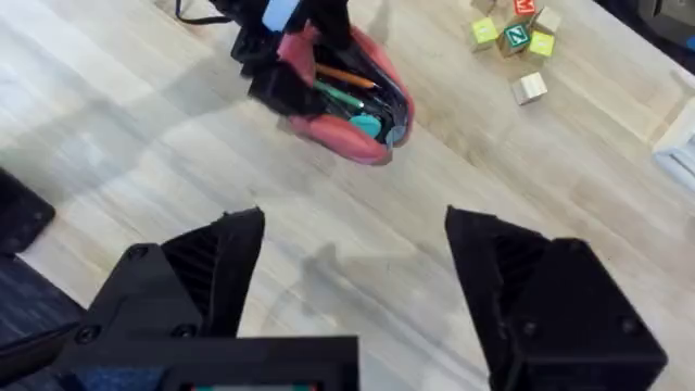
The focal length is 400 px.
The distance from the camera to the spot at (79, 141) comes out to 51.8 centimeters.
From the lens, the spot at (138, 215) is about 51.3 centimeters away.
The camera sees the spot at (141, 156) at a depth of 52.1 centimeters.
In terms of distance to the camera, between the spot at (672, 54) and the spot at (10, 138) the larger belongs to the spot at (672, 54).
